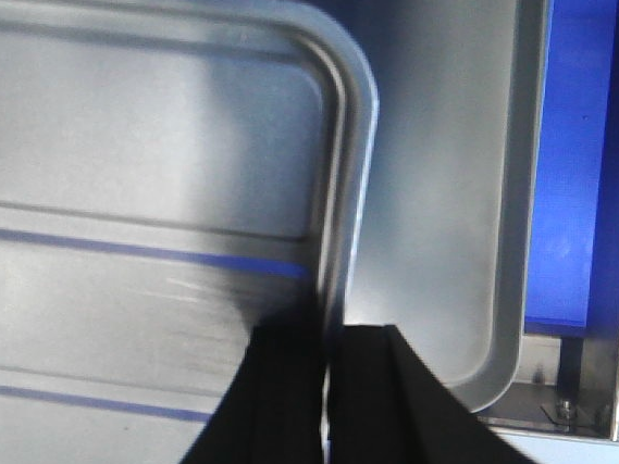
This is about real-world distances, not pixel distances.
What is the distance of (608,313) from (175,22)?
0.760ft

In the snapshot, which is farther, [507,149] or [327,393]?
[507,149]

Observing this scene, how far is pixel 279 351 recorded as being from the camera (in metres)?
0.10

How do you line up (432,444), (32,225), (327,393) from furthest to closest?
(32,225), (327,393), (432,444)

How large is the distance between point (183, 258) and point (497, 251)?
18.3 cm

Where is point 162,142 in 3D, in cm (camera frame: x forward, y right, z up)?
(11.7, -3.2, 1.9)

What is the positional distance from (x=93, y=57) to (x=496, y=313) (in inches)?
8.45

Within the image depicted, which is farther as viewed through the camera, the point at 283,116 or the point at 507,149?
the point at 507,149

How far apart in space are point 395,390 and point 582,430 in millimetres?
219

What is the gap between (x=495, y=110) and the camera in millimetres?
253

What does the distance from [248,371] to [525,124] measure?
202mm

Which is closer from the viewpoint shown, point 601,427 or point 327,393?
point 327,393

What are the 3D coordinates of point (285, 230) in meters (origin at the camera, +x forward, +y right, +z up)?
(0.117, -0.005, 0.000)

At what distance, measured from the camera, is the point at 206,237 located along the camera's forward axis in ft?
0.40

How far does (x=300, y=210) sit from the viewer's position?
11.6 centimetres

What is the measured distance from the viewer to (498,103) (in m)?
0.25

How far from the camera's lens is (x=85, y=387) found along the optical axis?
0.14 meters

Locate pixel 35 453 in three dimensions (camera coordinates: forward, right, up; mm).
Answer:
(145, -72, -58)

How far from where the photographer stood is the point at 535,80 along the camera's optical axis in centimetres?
24.2

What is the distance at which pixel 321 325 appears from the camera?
0.11m

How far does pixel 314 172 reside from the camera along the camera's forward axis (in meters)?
0.11

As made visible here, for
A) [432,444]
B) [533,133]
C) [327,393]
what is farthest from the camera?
[533,133]

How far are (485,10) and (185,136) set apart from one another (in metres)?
0.19
